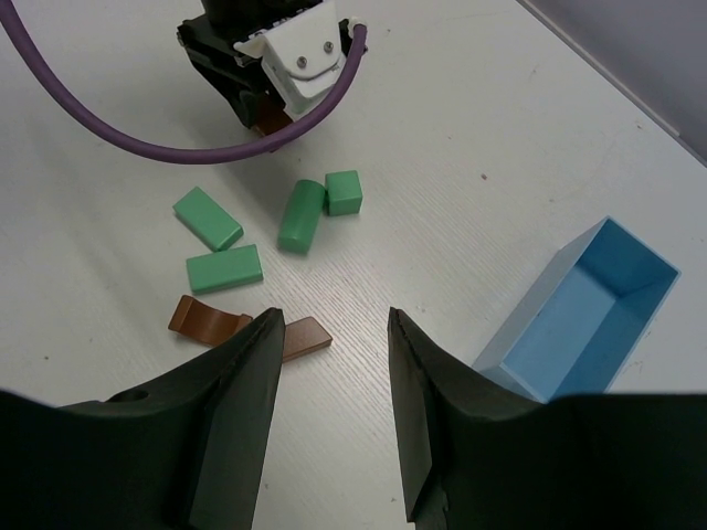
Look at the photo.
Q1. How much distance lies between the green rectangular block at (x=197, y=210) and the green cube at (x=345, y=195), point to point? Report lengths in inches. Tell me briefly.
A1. The green rectangular block at (x=197, y=210) and the green cube at (x=345, y=195) are 5.2 inches apart.

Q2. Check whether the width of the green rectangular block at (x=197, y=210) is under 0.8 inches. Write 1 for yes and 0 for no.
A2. 0

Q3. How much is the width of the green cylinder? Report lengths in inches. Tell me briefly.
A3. A gripper closing on the green cylinder needs an opening of about 1.1 inches.

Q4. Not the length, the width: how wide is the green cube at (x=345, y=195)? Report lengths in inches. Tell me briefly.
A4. Edge to edge, the green cube at (x=345, y=195) spans 1.2 inches.

